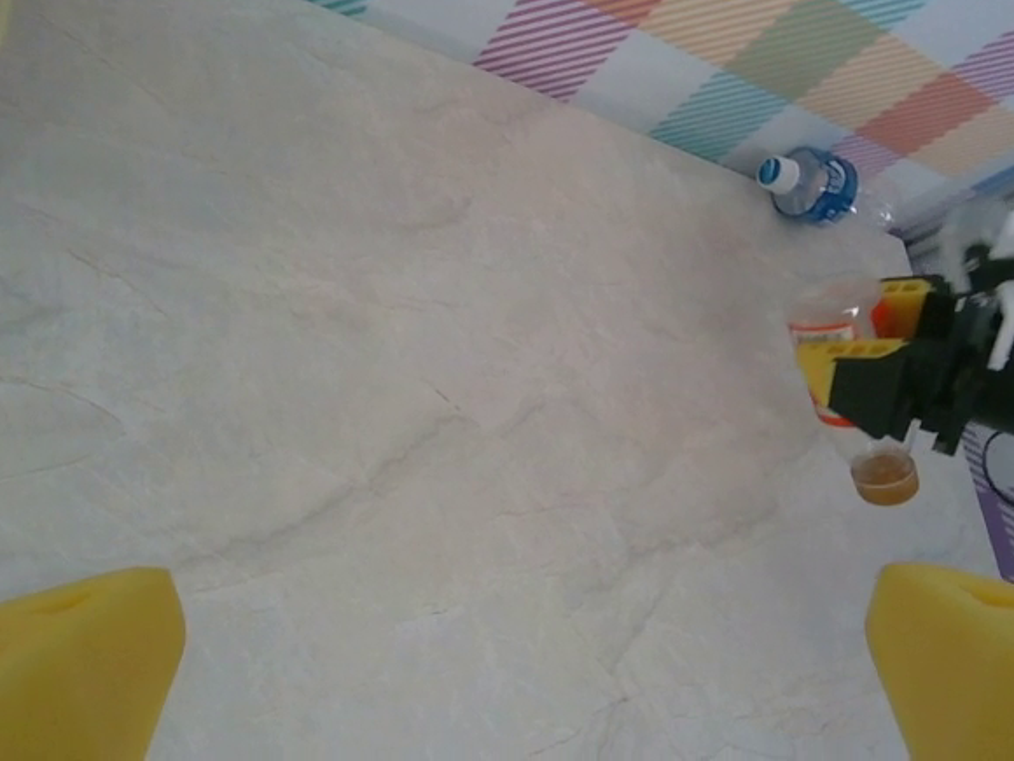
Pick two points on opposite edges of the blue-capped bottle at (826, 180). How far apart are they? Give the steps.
Actual size ≈ 6.7 cm
Edges: (823, 225), (828, 151)
Size in pixels = sqrt((828 - 823)^2 + (225 - 151)^2) = 74 px
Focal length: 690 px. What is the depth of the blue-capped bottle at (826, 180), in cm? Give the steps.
Distance = focal length * actual size / size in pixels = 690 * 6.7 / 74 = 62.5 cm
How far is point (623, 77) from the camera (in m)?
0.54
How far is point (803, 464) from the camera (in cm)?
54.7
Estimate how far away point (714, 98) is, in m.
0.57
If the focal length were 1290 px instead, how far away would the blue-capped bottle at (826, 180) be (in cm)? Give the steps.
Distance = focal length * actual size / size in pixels = 1290 * 6.7 / 74 = 116.8 cm
